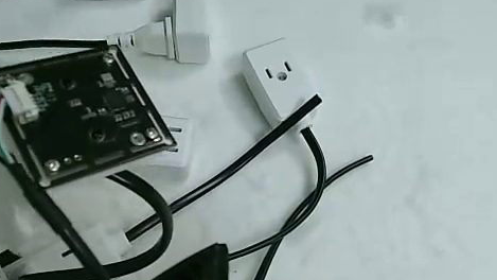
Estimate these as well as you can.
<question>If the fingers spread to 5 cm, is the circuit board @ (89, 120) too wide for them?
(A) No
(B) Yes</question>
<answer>(A) No</answer>
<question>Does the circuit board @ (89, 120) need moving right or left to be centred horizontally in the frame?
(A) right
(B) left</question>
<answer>(A) right</answer>
